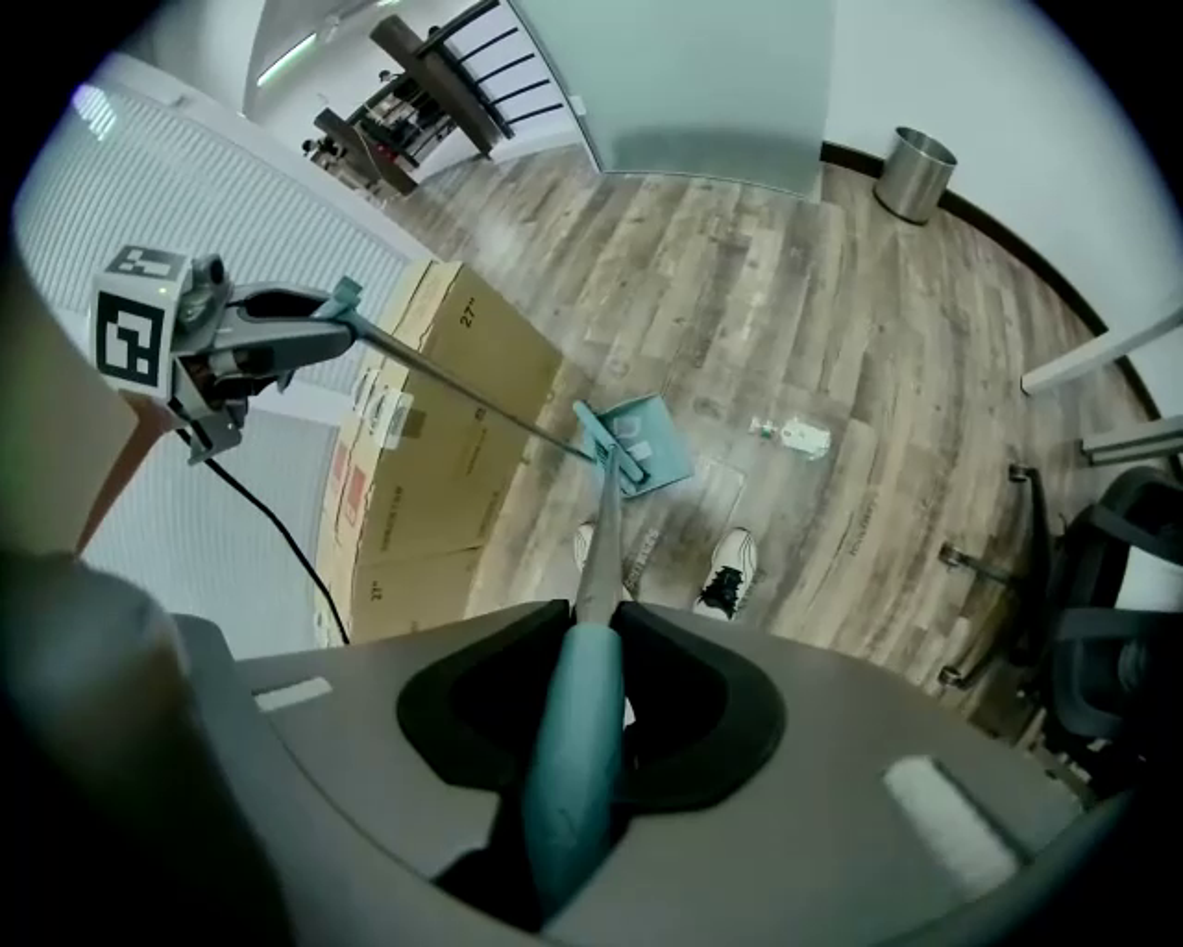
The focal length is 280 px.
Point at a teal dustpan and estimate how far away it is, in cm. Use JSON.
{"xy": [655, 459], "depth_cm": 72.2}
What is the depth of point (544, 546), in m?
0.823
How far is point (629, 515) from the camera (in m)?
0.739
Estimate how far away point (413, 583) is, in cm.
65.0
